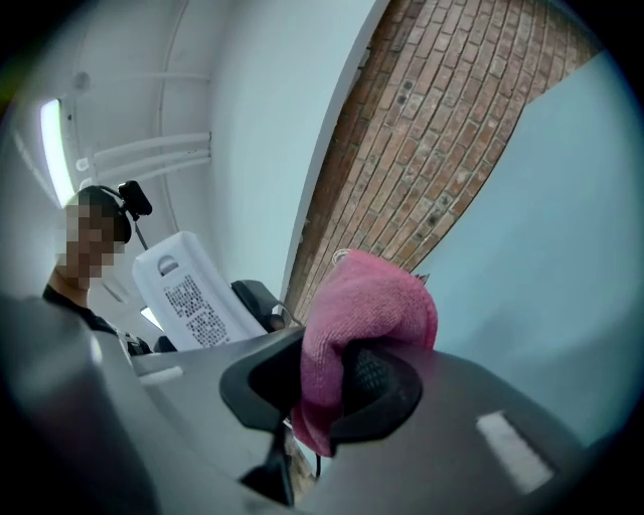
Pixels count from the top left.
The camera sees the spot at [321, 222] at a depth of 90.3 cm.
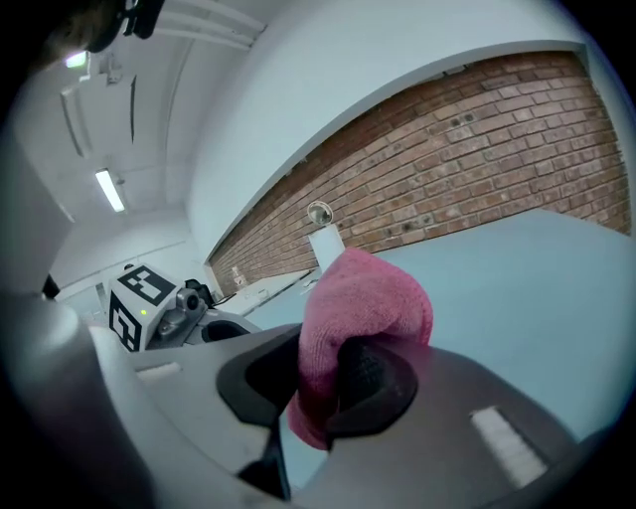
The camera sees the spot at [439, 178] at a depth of 49.2 cm.
